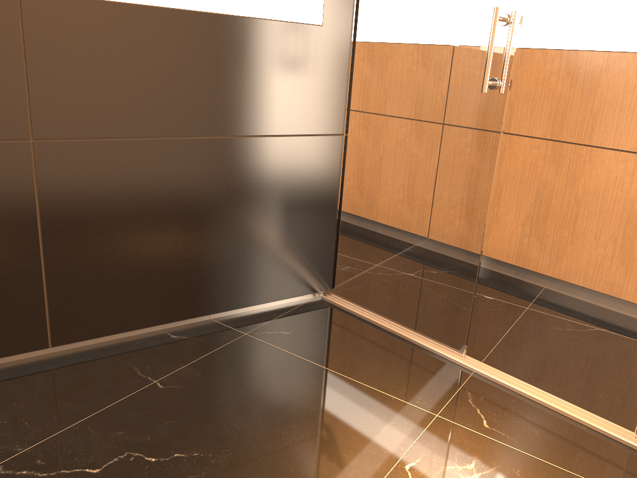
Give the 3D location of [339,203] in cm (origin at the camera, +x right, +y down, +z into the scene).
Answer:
(12, -19, 298)

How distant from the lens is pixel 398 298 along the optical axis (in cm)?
280

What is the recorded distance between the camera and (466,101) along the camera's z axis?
2.34 metres

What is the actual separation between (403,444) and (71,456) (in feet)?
3.72

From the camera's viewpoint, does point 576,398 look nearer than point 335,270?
Yes

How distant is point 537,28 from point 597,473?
2487 mm

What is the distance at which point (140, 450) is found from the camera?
6.11 ft

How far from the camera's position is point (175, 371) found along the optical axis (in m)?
2.33

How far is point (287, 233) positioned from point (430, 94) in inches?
38.9

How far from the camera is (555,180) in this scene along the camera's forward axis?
132 inches

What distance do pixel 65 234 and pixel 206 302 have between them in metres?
0.75

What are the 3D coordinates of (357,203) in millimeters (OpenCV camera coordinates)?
(203, -184, 2887)

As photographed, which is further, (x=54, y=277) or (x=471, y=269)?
(x=471, y=269)

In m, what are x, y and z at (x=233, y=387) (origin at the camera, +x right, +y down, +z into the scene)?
(-0.35, 0.61, 2.26)

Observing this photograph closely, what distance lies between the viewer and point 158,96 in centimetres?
229

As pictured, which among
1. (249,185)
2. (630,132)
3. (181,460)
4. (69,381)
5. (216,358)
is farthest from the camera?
(630,132)

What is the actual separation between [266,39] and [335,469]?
5.94ft

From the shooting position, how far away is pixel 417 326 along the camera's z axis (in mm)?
2743

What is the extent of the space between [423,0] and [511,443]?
6.07 feet

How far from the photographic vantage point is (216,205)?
2589 millimetres

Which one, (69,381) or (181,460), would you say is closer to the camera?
(181,460)

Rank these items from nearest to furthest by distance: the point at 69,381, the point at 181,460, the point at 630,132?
the point at 181,460 → the point at 69,381 → the point at 630,132

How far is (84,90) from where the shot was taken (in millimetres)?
2126
